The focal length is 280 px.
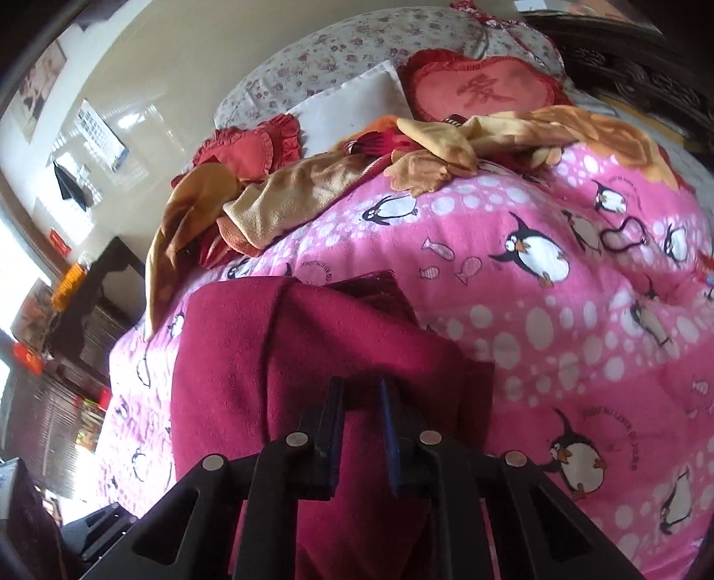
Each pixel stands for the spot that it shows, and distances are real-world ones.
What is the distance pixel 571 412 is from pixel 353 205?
256 mm

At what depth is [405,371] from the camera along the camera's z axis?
4.49 inches

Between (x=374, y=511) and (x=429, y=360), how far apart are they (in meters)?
0.068

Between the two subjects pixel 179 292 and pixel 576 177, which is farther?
pixel 179 292

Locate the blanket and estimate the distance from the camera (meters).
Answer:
(558, 312), 0.133 meters

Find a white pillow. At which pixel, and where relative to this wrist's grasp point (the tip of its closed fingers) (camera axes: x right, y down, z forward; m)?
[353,107], offset (-0.016, -0.521, 0.372)

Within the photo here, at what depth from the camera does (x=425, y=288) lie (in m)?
0.173

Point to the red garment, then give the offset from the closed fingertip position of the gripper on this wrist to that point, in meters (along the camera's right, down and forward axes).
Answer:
(223, 357), offset (-0.076, -0.014, 0.010)

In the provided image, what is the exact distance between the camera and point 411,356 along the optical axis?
4.53 inches

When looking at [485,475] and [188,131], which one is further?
[188,131]

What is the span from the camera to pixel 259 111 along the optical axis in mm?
602

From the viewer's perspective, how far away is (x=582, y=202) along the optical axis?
8.64 inches

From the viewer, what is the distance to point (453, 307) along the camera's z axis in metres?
0.162

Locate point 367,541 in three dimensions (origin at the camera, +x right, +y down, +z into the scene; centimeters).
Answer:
(0.3, 9.2, 8.5)

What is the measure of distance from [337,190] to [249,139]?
1.598 ft

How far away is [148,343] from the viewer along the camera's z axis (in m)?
0.320

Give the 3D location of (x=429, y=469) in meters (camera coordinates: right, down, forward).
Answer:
(0.020, 0.043, 0.068)

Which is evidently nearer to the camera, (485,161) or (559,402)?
(559,402)

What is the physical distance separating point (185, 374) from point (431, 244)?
18.8 centimetres

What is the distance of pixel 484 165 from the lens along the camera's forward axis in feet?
0.741
